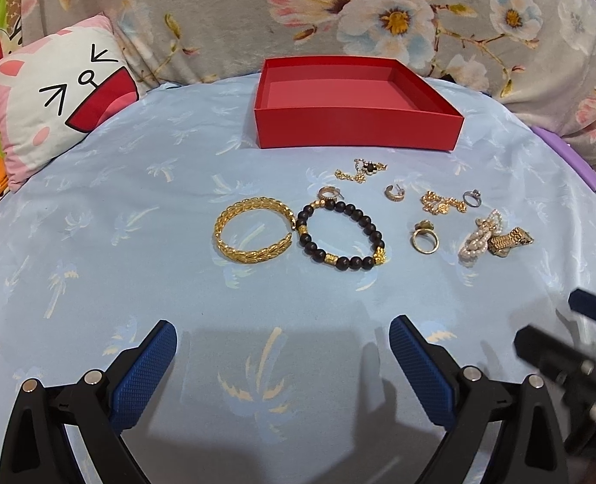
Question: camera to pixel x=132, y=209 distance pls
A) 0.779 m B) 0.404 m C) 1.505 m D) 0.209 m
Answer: D

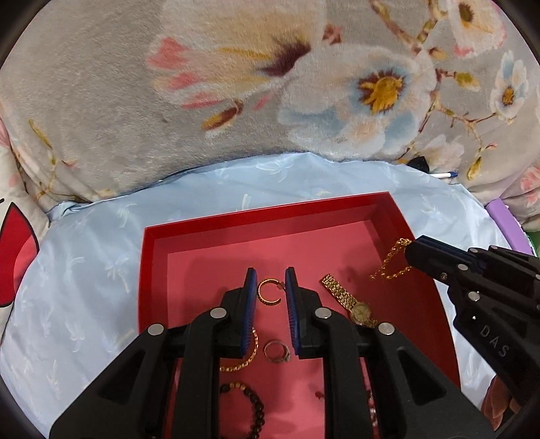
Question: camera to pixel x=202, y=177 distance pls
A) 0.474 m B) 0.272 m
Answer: B

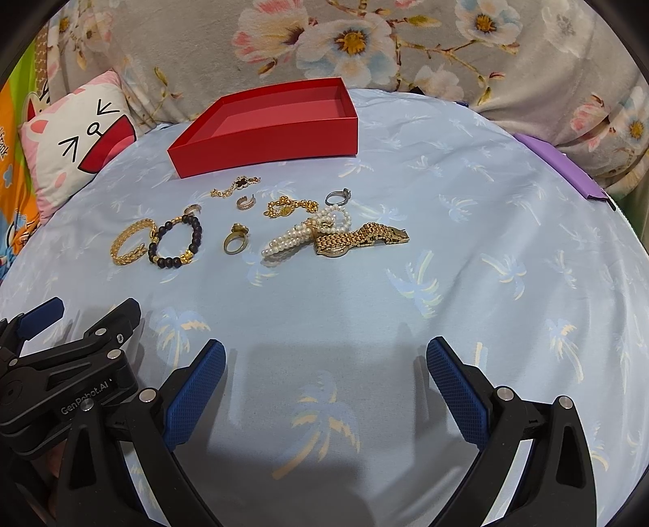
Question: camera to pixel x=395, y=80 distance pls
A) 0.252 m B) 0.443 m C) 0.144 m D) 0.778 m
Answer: B

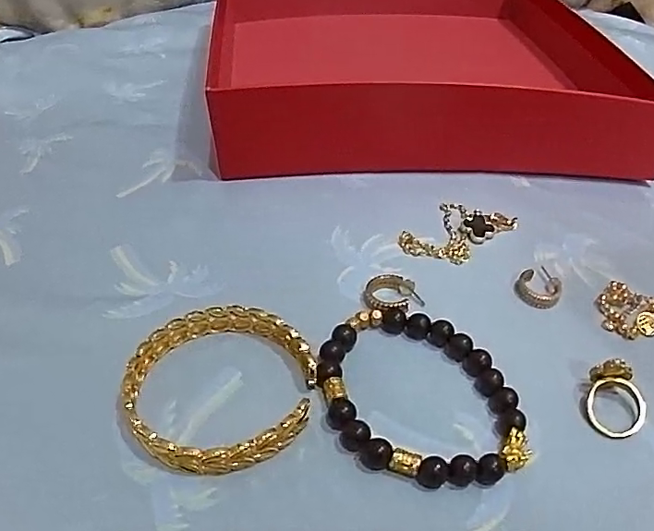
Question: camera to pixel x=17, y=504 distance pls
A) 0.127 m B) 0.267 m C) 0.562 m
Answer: A

